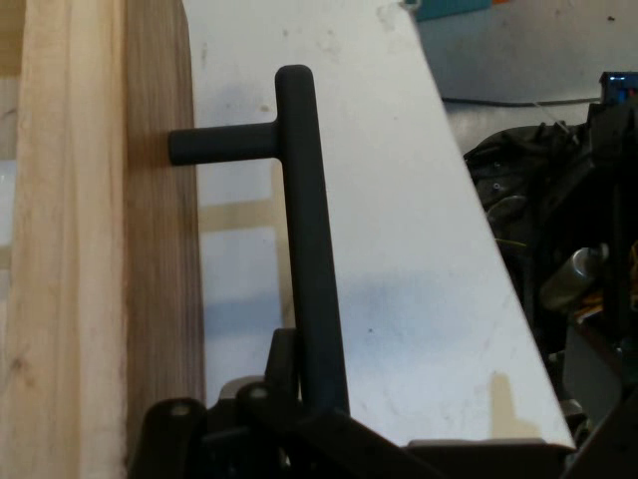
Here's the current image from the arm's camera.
Straight-line distance, the spot at pixel (295,406) to the black handle located at (308,250): 7 cm.
In this image, the depth of the spot at pixel (544,380) is roughly 26 cm.
From the spot at pixel (79,332) to the spot at pixel (482,334) it is 18 cm.
